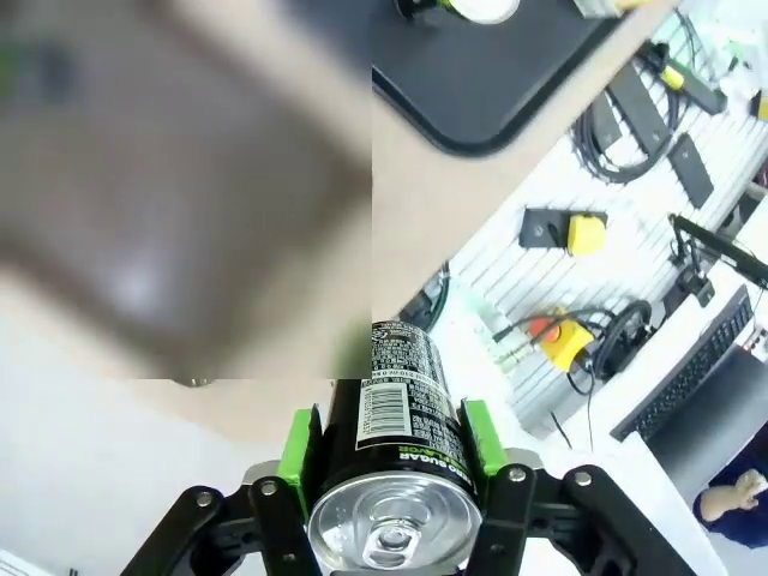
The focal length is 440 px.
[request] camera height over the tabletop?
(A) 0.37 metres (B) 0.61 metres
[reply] A
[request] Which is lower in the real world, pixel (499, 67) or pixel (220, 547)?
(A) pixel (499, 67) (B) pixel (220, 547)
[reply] A
